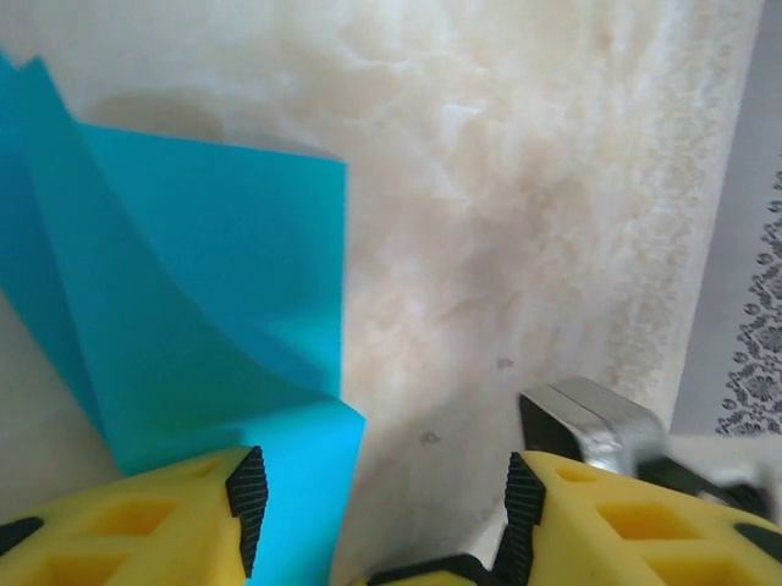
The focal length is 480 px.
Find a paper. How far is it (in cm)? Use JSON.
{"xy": [188, 267], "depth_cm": 9.2}
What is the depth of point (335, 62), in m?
0.110
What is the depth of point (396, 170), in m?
0.132
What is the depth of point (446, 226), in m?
0.155
